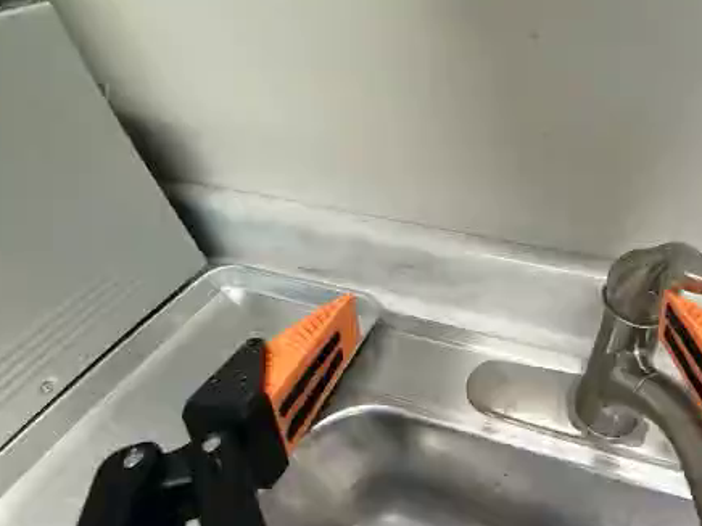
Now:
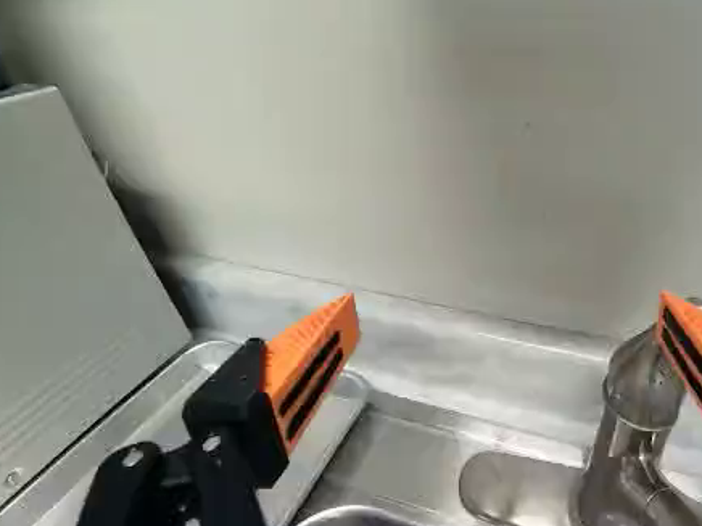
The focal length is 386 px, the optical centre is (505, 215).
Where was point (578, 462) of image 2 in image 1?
[577, 369]
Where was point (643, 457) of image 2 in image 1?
[637, 352]
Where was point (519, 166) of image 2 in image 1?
[525, 82]
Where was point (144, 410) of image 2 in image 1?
[168, 327]
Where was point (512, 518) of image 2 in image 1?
[516, 414]
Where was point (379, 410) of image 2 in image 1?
[390, 326]
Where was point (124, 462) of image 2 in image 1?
on the gripper
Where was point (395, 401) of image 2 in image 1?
[405, 320]
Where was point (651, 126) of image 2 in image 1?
[661, 35]
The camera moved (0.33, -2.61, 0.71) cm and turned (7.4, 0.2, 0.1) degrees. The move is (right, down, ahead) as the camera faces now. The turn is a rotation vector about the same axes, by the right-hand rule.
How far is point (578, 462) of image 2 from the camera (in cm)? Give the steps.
In image 1: (577, 369)
Lens distortion: small
Corrected for the turn = (577, 369) rotated by (-7.4, -0.2, -0.1) degrees = (580, 430)
Disparity in y = 430 - 462 = -32 px
Pixels from centre = 430 - 215 = 215 px
Depth = (focal length × move down - pixels from centre × move ahead) / disparity = (386 × (-2.61) - 215 × 0.71) / (-32) = (-1007.46 - 152.65) / (-32) = -1160.11 / (-32) = 36.3 cm
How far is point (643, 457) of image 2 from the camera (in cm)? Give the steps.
In image 1: (637, 352)
Lens distortion: small
Corrected for the turn = (637, 352) rotated by (-7.4, -0.2, -0.1) degrees = (643, 411)
Disparity in y = 411 - 457 = -46 px
Pixels from centre = 411 - 215 = 196 px
Depth = (focal length × move down - pixels from centre × move ahead) / disparity = (386 × (-2.61) - 196 × 0.71) / (-46) = (-1007.46 - 139.16) / (-46) = -1146.62 / (-46) = 24.9 cm
